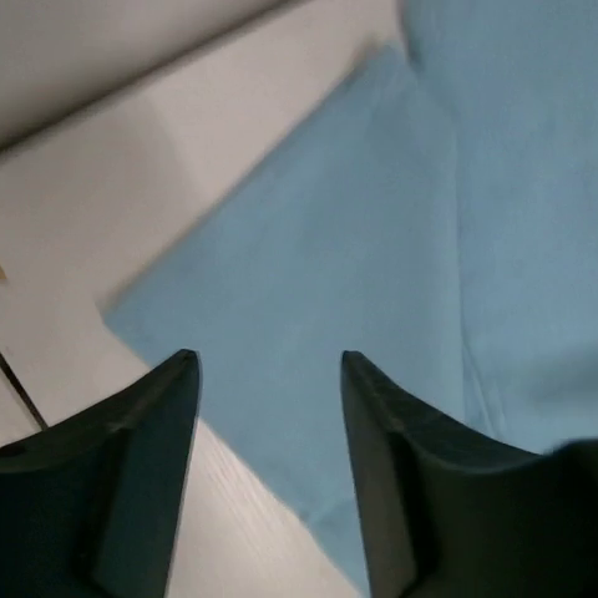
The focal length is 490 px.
- Quick one: depth of the cloth located at (327,258)?
- 0.284 metres
